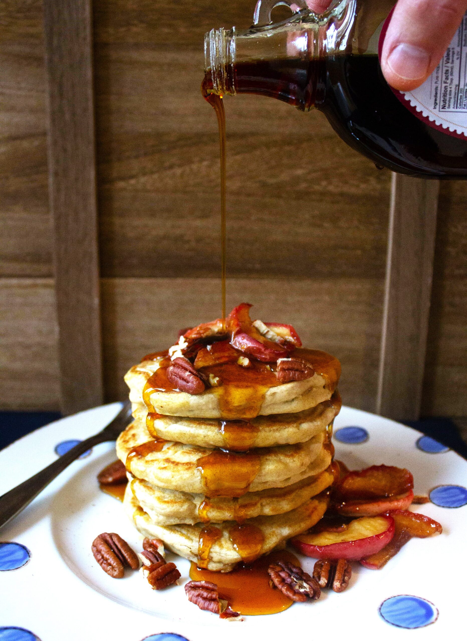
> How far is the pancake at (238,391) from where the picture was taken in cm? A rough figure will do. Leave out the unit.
39
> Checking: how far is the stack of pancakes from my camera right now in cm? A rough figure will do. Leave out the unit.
39
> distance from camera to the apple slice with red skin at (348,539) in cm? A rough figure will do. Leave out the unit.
40
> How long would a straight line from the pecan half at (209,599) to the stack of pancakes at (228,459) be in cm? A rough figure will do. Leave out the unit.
6
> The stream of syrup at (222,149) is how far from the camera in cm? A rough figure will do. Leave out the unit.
42
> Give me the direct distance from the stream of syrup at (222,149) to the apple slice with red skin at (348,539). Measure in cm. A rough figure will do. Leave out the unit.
19
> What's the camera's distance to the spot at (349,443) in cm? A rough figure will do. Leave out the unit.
50
